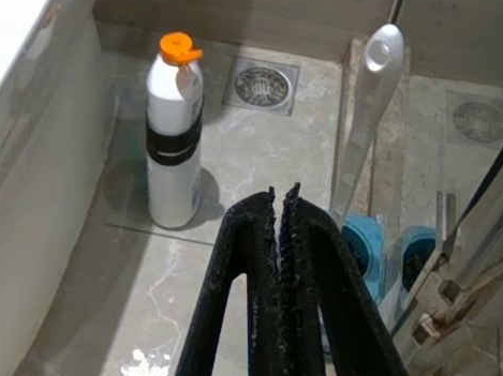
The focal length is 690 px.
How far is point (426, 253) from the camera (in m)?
0.54
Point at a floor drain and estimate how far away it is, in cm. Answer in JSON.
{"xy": [261, 86], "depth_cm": 101.3}
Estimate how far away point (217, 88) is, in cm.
100.7
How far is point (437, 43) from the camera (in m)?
0.94
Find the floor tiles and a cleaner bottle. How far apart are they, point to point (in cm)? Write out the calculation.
Floor tiles: pixel (118, 316), depth ≈ 80.5 cm
Cleaner bottle: pixel (174, 146), depth ≈ 73.5 cm
Gap in the image plane ≈ 20.0 cm
Depth gap = 80.5 - 73.5 = 7.0 cm
Distance = √(gap in the image plane² + depth gap²) = √(20.0² + 7.0²) = 21.2 cm
